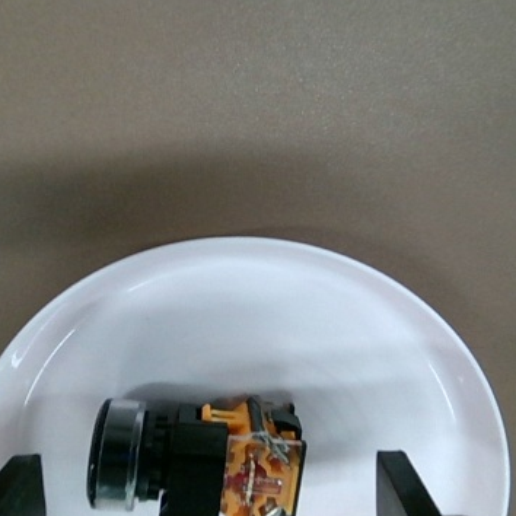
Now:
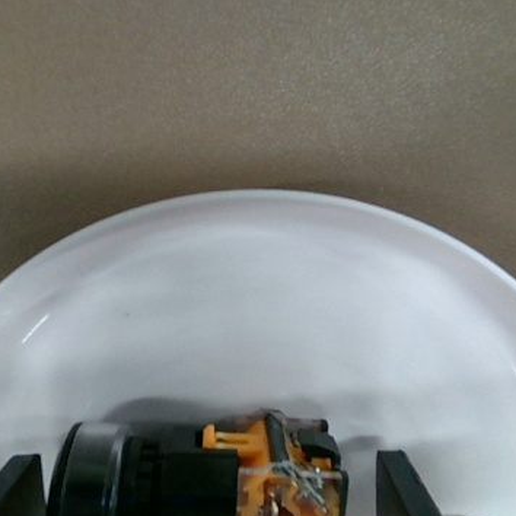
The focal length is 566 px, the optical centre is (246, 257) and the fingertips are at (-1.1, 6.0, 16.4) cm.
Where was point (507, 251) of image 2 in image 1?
[433, 285]
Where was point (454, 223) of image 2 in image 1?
[394, 263]
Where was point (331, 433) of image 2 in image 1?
[296, 414]
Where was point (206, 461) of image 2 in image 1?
[204, 430]
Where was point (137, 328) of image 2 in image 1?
[153, 330]
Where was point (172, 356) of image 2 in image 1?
[180, 350]
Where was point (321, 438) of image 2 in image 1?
[288, 416]
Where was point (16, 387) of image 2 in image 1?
[61, 370]
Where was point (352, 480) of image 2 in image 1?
[309, 446]
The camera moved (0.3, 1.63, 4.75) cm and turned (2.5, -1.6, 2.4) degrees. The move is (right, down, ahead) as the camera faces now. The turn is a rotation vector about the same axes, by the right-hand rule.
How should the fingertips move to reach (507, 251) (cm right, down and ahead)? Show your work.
Same point in image 1: (433, 285)
Lens distortion: small
With the camera's turn undone = (433, 285) rotated by (-2.5, 1.6, -2.4) degrees = (453, 302)
Shift in x = 453 − 507 = -54 px
Pixels from centre = 453 − 246 = 207 px
Depth = (focal length × move right − pixels from centre × move ahead) / shift = (566 × 0.3 − 207 × 4.75) / (-54) = (169.8 − 983.25) / (-54) = -813.45 / (-54) = 15.1 cm
Right of the camera = (x − centre x) × depth / focal length = (507 − 246) × 15.1 / 566 = 7.0 cm
Down from the camera = (y − centre y) × depth / focal length = (251 − 257) × 15.1 / 566 = -0.2 cm
Offset = (right, down, depth) − fingertips = (7.0, -0.2, 15.1) − (-1.1, 6.0, 16.4) = (8.1, -6.2, -1.3) cm
Would closing now pinch that exact spot? no
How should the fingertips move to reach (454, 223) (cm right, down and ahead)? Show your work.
Same point in image 1: (394, 263)
Lens distortion: small
With the camera's turn undone = (394, 263) rotated by (-2.5, 1.6, -2.4) degrees = (412, 281)
Shift in y = 281 − 223 = 58 px
Pixels from centre = 281 − 257 = 24 px
Depth = (focal length × move down − pixels from centre × move ahead) / shift = (566 × 1.63 − 24 × 4.75) / 58 = (922.58 − 114) / 58 = 808.58 / 58 = 13.9 cm
Right of the camera = (x − centre x) × depth / focal length = (454 − 246) × 13.9 / 566 = 5.1 cm
Down from the camera = (y − centre y) × depth / focal length = (223 − 257) × 13.9 / 566 = -0.8 cm
Offset = (right, down, depth) − fingertips = (5.1, -0.8, 13.9) − (-1.1, 6.0, 16.4) = (6.2, -6.8, -2.5) cm
Would closing now pinch that exact spot? no
